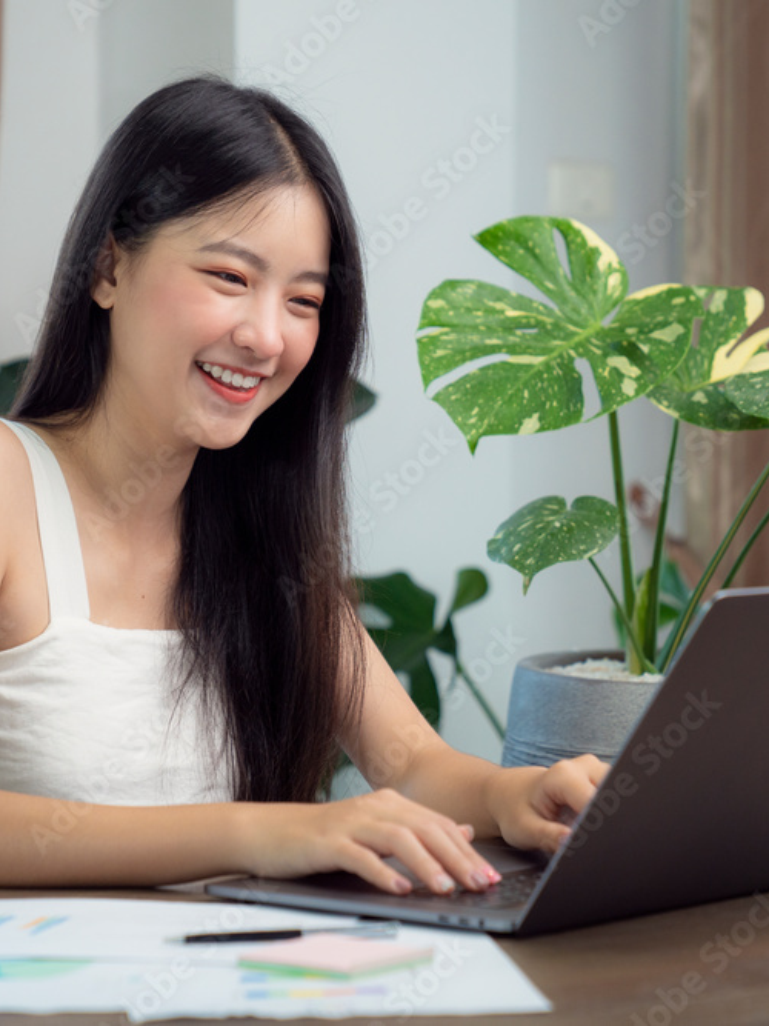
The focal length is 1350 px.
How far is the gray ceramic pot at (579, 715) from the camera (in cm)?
146.2
